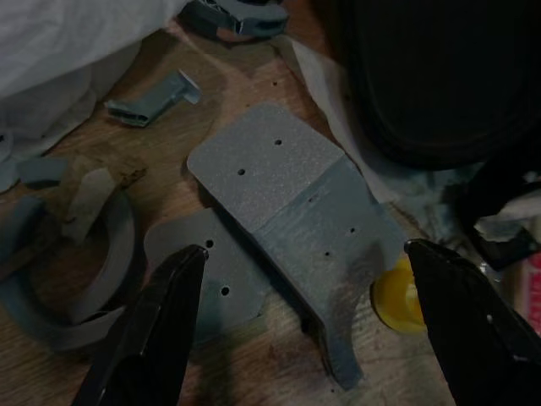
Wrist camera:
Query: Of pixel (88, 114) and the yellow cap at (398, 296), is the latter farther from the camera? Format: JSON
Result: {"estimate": false}
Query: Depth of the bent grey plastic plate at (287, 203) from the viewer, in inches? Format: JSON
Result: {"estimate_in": 5.4}
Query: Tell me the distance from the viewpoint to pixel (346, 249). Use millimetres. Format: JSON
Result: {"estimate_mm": 140}
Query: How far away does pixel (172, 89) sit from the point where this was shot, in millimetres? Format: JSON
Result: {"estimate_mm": 182}
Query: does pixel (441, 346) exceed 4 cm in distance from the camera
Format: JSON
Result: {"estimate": true}
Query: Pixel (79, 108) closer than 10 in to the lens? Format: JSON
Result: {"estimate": true}
